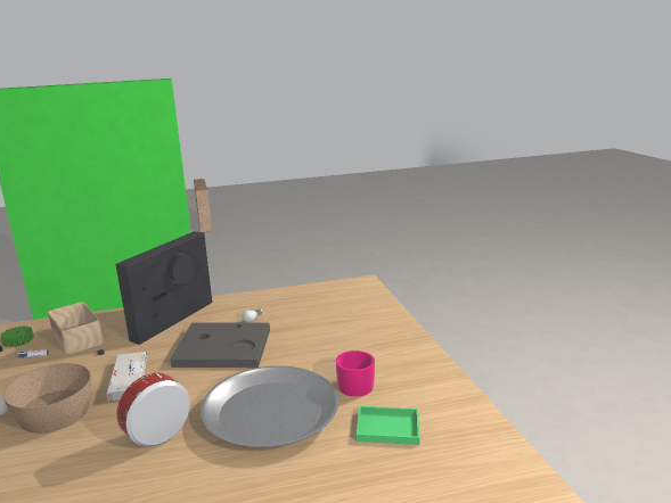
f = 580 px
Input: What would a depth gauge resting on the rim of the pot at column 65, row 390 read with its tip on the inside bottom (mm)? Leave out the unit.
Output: 39
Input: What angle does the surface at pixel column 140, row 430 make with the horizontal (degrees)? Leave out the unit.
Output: 90
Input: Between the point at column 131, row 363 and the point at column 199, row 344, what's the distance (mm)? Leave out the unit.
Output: 108
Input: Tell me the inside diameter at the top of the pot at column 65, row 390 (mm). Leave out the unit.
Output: 106
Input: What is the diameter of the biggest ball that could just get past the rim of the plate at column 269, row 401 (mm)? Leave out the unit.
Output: 172
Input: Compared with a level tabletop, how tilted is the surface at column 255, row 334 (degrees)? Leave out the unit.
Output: 0
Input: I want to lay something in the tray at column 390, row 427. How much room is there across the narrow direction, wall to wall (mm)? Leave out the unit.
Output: 54
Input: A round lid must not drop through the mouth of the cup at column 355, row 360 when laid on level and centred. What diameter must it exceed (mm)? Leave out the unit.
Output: 48
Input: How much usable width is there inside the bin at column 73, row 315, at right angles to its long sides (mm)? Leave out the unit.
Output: 57
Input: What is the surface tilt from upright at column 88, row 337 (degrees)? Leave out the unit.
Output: 0
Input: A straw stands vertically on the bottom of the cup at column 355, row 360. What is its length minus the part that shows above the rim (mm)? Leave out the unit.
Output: 38
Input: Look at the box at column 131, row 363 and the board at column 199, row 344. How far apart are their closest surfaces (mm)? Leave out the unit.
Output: 39
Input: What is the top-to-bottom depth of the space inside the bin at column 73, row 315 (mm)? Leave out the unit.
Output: 41
